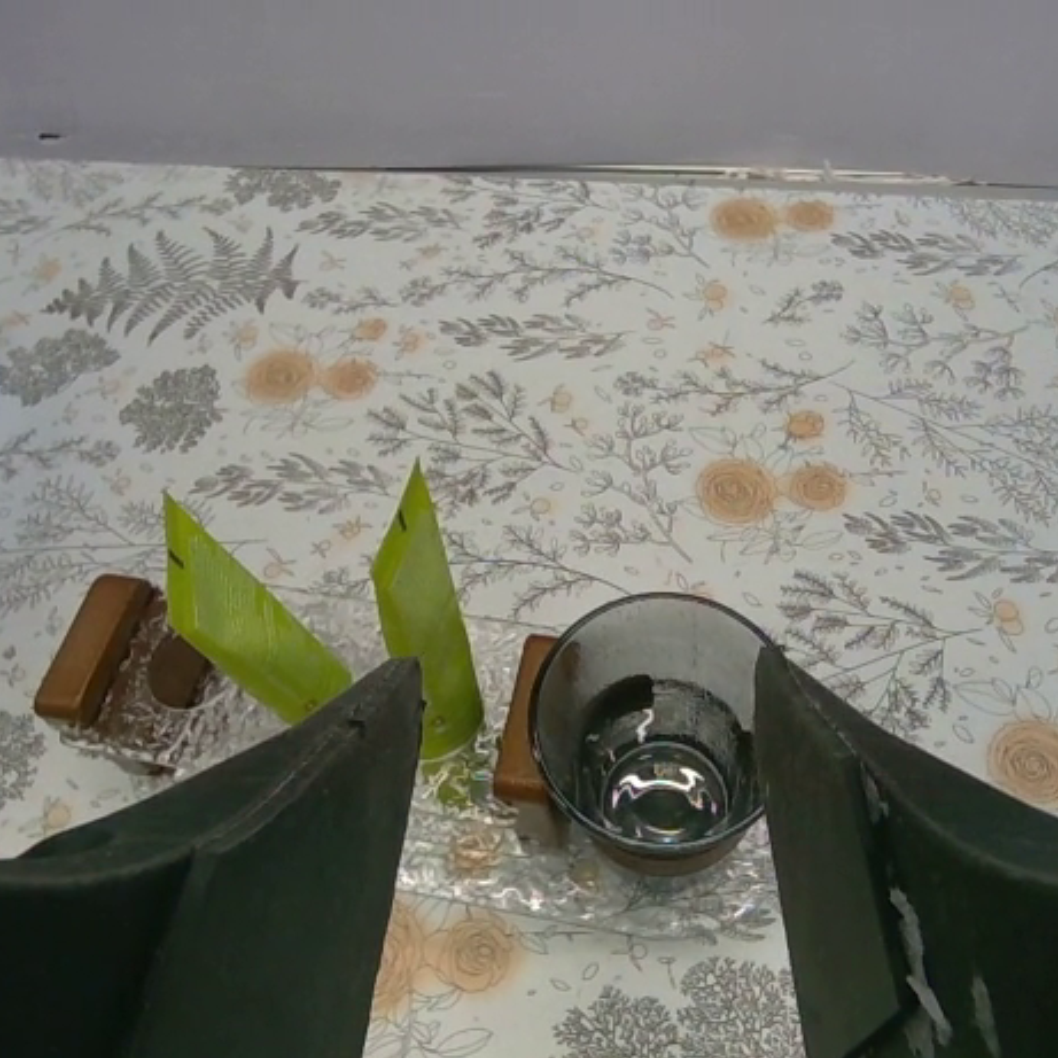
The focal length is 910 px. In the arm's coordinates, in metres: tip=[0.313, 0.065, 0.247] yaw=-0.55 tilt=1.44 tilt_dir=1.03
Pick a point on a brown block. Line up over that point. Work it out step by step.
Brown block: pixel (515, 779)
Spot straight below the gripper: (629, 933)
Error right in the picture ≈ -0.035 m
Error up in the picture ≈ 0.035 m
Picture right, in the arm's axes = (cos(yaw), sin(yaw)) = (cos(-0.55), sin(-0.55)) = (0.853, -0.523)
Picture up, in the arm's axes = (-sin(yaw), cos(yaw)) = (0.523, 0.853)
Move = error right · picture right + error up · picture up = -0.035 · (0.853, -0.523) + 0.035 · (0.523, 0.853) = (-0.012, 0.048) m
New position = tip + move = (0.313, 0.065) + (-0.012, 0.048) = (0.301, 0.113) m
Distance to move = √((-0.012)² + 0.048²) = 0.049 m
Lined up before the move (within 0.02 m)? 0.049 ≥ 0.02, so no
